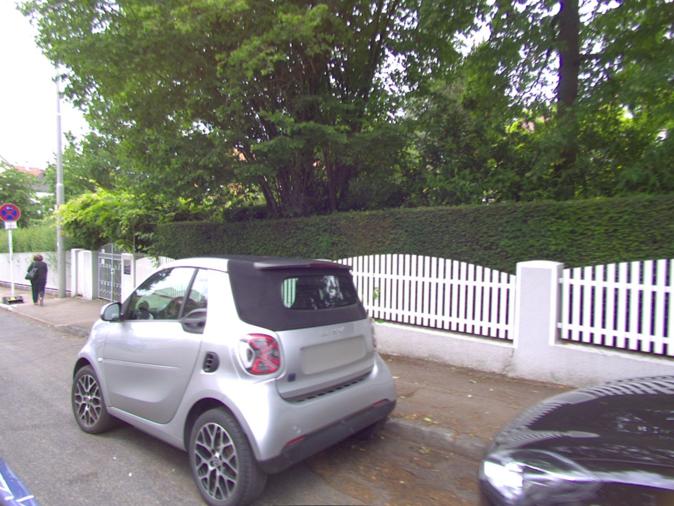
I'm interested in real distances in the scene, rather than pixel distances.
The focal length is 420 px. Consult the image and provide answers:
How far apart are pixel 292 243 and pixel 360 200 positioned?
2.01 m

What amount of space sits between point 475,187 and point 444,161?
91 centimetres

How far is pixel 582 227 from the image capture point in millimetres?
4912

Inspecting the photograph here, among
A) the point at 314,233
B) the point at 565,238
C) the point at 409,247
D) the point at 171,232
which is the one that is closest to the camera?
the point at 565,238

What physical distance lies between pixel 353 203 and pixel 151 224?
19.5ft

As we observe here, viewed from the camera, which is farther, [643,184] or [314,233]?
[314,233]

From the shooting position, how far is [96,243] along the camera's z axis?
13342mm

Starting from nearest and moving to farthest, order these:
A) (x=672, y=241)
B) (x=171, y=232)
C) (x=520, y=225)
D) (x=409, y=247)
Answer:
(x=672, y=241) < (x=520, y=225) < (x=409, y=247) < (x=171, y=232)

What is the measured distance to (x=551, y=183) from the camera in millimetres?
7282

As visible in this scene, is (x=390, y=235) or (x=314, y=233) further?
(x=314, y=233)

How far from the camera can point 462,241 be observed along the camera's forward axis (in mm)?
5792

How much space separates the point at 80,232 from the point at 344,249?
10293mm

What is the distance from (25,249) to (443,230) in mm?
19957

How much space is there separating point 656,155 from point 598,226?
175cm

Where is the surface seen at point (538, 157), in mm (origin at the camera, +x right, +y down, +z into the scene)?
(3176, -1471, 6719)

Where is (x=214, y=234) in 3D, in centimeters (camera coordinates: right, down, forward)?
(-281, -41, 955)

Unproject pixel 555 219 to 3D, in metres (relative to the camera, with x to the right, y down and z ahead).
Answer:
(2.61, -0.39, 5.11)

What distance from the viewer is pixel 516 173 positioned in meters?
6.86

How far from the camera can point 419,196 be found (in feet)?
27.1

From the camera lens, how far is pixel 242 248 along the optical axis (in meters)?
8.91

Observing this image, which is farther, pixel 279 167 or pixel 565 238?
pixel 279 167

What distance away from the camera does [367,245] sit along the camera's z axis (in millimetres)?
6725

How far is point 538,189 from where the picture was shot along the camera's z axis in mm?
7165
